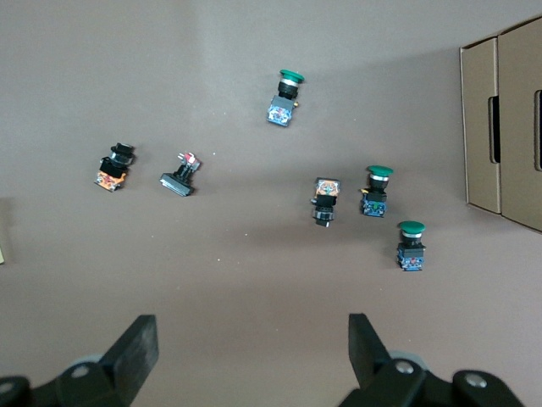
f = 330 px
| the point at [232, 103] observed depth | 52cm |
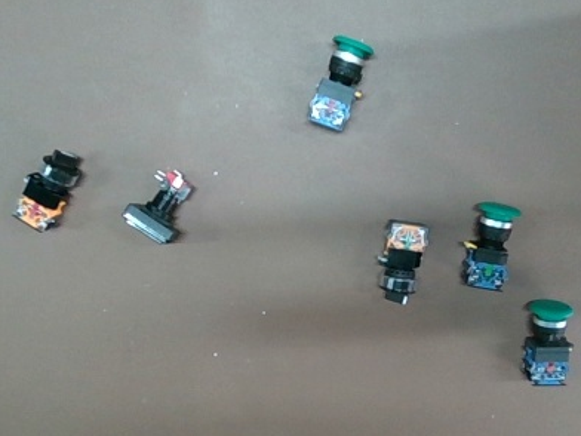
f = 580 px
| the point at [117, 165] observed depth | 56cm |
